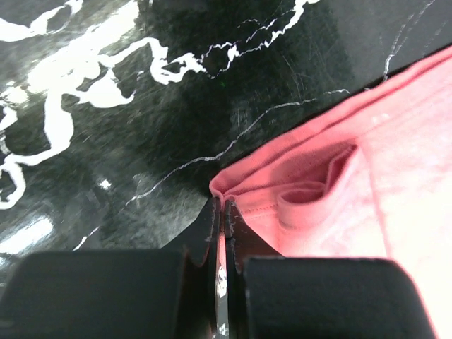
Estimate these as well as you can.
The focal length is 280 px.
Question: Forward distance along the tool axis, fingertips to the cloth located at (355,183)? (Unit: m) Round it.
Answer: 0.03 meters

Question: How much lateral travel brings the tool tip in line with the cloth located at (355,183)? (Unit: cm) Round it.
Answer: right by 8 centimeters

